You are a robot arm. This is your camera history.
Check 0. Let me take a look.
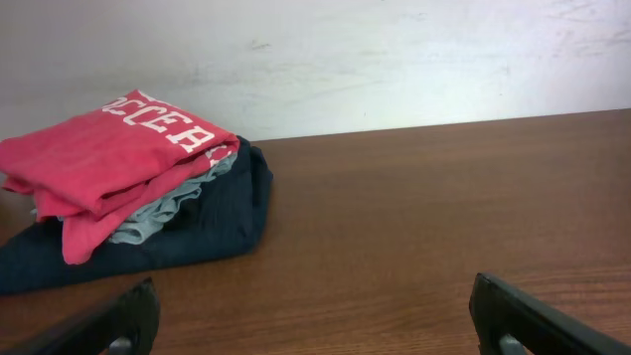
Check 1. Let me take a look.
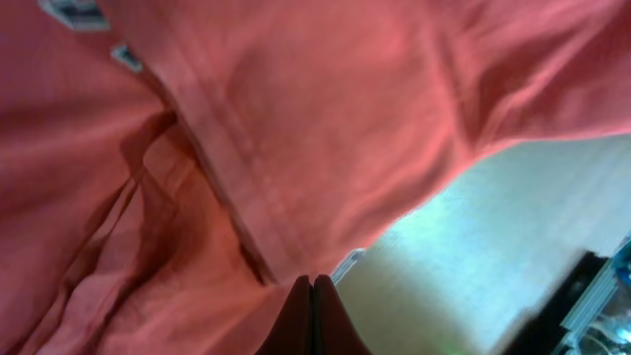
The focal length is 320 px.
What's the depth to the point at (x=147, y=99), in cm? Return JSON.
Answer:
{"answer_cm": 13.7}
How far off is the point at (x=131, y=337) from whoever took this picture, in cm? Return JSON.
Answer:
{"answer_cm": 15.0}
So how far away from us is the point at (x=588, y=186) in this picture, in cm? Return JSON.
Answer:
{"answer_cm": 33.7}
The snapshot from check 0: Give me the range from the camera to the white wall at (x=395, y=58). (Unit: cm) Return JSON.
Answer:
{"answer_cm": 57.0}
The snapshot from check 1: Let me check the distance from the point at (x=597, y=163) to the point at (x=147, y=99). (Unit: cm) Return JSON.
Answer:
{"answer_cm": 42.0}
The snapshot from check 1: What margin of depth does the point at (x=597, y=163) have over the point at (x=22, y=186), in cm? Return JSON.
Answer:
{"answer_cm": 21.1}
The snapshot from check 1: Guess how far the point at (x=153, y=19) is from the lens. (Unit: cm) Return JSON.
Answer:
{"answer_cm": 12.9}
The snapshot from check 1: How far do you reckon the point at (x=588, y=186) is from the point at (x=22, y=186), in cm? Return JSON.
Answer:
{"answer_cm": 45.6}
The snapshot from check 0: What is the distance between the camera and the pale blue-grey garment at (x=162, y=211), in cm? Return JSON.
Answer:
{"answer_cm": 33.7}
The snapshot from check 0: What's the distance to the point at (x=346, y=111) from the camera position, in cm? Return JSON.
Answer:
{"answer_cm": 61.4}
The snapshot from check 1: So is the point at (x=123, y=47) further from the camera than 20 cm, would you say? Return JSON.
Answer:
{"answer": false}
